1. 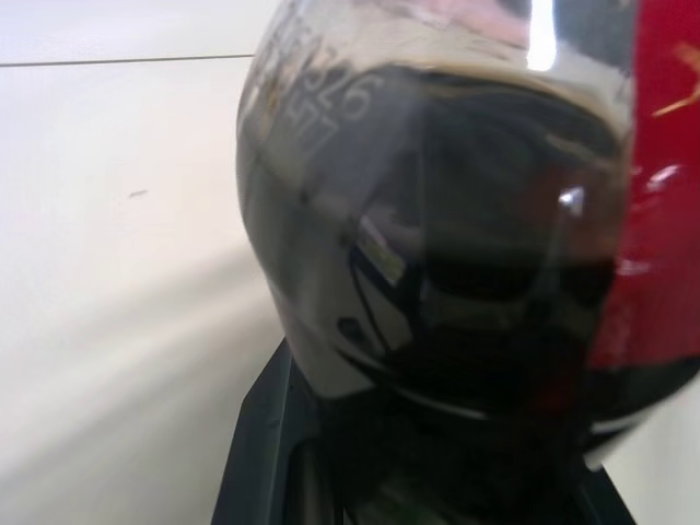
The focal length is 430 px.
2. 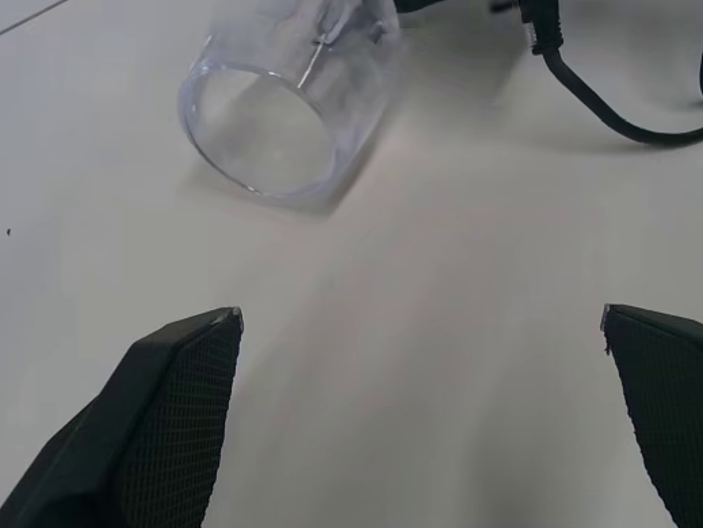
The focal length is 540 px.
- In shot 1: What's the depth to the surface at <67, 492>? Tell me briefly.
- Approximately 3.9 in.
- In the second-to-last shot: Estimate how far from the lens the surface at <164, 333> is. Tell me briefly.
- About 5.1 in from the camera.
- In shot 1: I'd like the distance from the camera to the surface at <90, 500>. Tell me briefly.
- Somewhere near 3.9 in.
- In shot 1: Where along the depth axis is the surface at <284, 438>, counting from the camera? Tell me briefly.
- 2.5 in or so.
